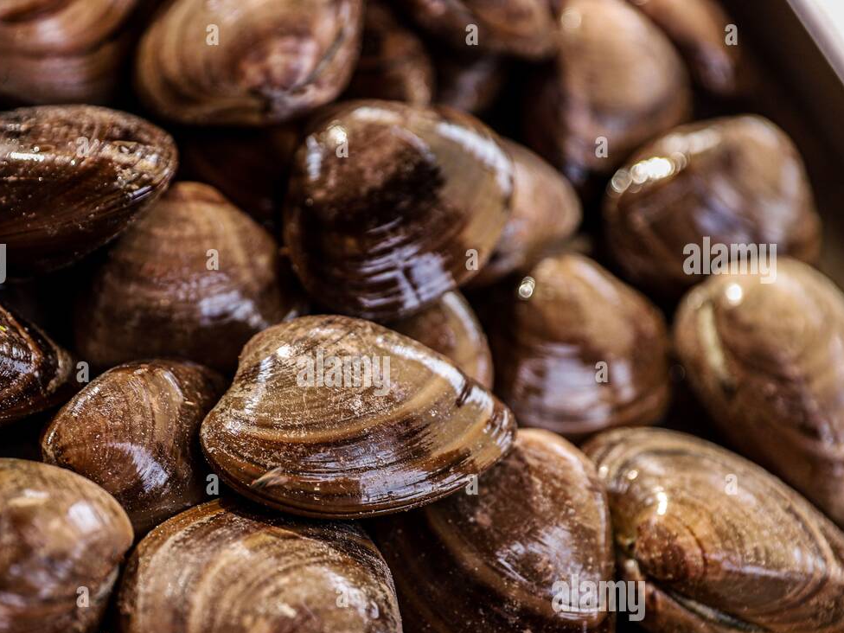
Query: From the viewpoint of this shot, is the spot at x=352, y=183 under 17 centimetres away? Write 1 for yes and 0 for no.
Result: 0
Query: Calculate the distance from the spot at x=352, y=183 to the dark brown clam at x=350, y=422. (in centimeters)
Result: 5.6 centimetres
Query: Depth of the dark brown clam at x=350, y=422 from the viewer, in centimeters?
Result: 19.6 centimetres
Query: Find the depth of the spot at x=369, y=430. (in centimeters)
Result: 19.6 centimetres
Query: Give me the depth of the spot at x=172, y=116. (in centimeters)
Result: 24.2 centimetres
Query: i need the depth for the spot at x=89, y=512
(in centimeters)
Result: 18.2 centimetres
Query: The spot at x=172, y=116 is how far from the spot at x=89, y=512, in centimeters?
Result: 9.8 centimetres
